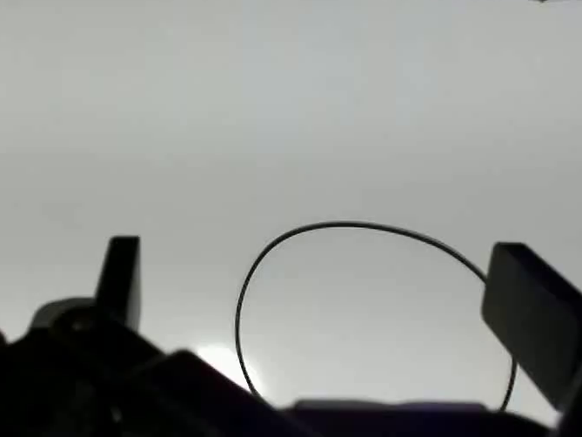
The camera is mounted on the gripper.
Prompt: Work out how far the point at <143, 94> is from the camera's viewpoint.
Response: 61.5 centimeters

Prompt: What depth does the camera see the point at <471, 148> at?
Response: 59.5 centimeters

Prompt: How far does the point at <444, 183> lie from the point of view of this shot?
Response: 60.5 centimeters

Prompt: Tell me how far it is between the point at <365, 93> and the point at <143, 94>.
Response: 21.4 centimeters

